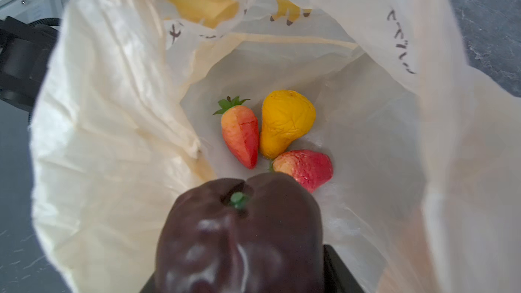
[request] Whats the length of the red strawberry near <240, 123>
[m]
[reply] 0.093 metres
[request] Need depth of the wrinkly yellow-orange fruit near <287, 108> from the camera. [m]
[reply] 0.285 metres
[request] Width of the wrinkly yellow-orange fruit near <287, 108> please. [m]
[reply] 0.070 metres
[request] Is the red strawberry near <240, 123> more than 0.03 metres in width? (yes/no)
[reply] yes
